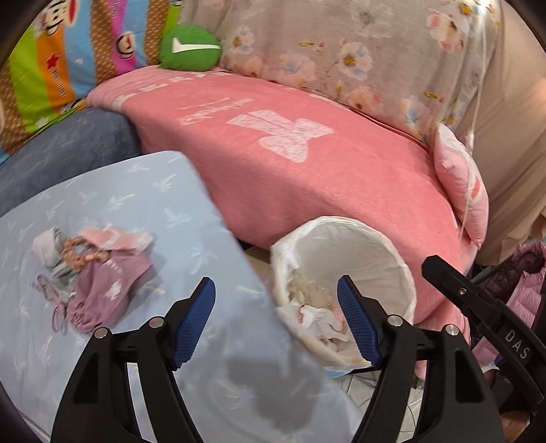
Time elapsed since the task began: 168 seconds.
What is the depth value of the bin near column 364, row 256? 0.39 m.
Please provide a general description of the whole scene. The scene shows a bedroom-like area with a bed under a pink cover, floral curtains and a brightly coloured patterned fabric. In front of the bed are a pale table surface with a small pile of crumpled items and a round white container with some material inside. Black gripper fingers are visible at the lower edge of the view.
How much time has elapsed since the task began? 168 seconds.
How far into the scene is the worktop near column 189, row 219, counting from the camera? 0.31 m.
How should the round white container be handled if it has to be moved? It should be gripped by its rim and kept upright so that its contents do not spill.
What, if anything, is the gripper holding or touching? The gripper is not holding anything, and its open fingers do not appear to be touching any object.
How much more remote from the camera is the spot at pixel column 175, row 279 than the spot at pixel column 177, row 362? 0.18 m.
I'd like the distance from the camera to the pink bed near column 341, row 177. 0.41 m.
